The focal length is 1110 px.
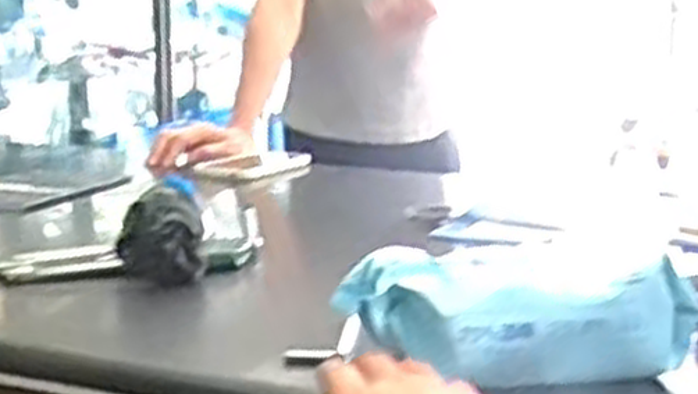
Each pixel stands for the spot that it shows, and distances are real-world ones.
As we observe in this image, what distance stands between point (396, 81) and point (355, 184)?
196 millimetres

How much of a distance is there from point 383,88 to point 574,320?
3.973 ft

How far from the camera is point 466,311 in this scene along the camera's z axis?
0.60 m

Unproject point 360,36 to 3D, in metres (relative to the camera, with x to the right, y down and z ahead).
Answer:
(0.019, -0.255, 1.761)

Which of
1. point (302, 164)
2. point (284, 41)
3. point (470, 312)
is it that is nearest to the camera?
point (470, 312)

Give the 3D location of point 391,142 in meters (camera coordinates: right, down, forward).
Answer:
(0.071, -0.090, 1.833)

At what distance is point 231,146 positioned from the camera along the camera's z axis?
1.53 meters

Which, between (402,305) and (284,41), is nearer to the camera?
(402,305)

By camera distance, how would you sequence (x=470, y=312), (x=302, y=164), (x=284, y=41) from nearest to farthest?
(x=470, y=312)
(x=302, y=164)
(x=284, y=41)

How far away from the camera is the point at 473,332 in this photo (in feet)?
1.97

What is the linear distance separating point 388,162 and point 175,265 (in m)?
1.03

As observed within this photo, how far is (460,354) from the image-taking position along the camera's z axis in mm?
603

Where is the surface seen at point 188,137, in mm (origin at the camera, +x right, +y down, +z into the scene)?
(-224, -83, 1551)

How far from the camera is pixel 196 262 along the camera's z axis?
2.838 ft

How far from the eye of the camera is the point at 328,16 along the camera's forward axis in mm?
1842

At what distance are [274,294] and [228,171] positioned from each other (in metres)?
0.28

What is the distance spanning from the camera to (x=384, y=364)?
57.9 centimetres

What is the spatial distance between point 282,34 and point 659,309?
1.15 meters

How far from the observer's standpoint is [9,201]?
1.27 meters

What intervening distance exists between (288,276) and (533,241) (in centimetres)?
66.3

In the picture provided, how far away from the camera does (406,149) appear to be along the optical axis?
186.5cm

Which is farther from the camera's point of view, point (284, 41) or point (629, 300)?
point (284, 41)

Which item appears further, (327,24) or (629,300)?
(327,24)
